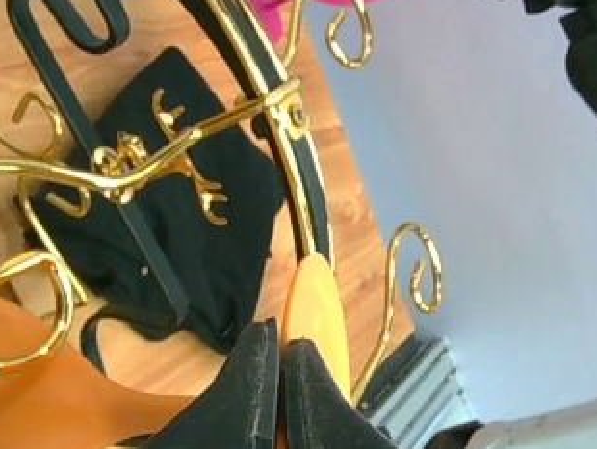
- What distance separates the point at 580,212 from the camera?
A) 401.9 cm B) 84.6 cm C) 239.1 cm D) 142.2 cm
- B)
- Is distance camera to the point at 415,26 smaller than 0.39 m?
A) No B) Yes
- A)
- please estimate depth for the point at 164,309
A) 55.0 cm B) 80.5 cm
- A)
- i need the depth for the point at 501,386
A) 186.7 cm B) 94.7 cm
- B)
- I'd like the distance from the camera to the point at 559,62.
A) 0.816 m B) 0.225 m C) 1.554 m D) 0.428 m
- A)
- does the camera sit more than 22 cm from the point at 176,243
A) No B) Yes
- B)
